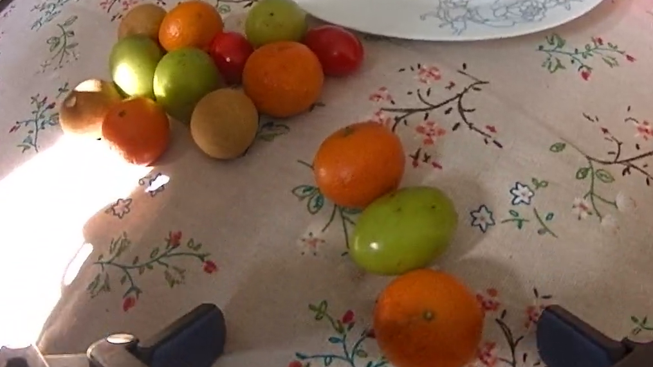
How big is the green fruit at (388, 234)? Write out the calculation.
Real size ≈ 3.6 cm
Endpoints: (349, 246), (457, 214)
Size in the image = √((457 − 349)² + (246 − 214)²) = 113 px
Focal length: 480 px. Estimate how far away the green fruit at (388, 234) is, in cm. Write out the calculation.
Distance = focal length × real size ÷ size in the image = 480 × 3.6 ÷ 113 = 15.3 cm
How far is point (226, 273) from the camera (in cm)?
16.4
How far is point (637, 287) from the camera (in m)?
0.159
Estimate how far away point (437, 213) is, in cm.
14.9
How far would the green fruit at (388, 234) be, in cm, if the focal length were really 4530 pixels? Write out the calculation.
Distance = focal length × real size ÷ size in the image = 4530 × 3.6 ÷ 113 = 144.3 cm
